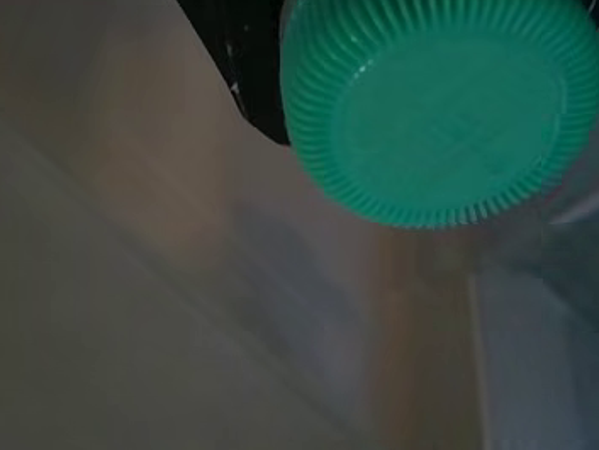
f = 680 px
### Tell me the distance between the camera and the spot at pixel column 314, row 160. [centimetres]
6.8 cm

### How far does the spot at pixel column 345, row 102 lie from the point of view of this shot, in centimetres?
6.3 cm

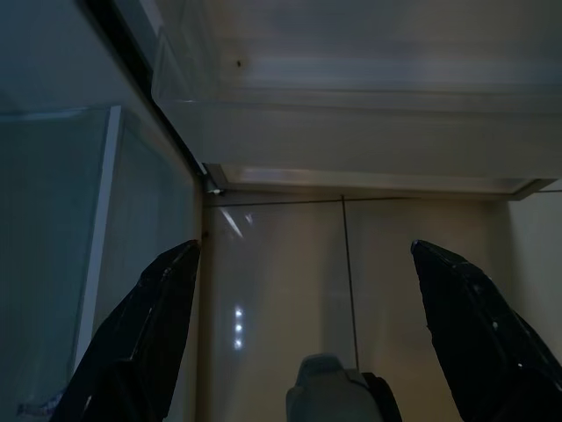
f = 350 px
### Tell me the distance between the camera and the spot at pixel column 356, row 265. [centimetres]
68.3 cm

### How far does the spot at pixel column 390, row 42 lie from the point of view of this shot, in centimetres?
30.9 cm

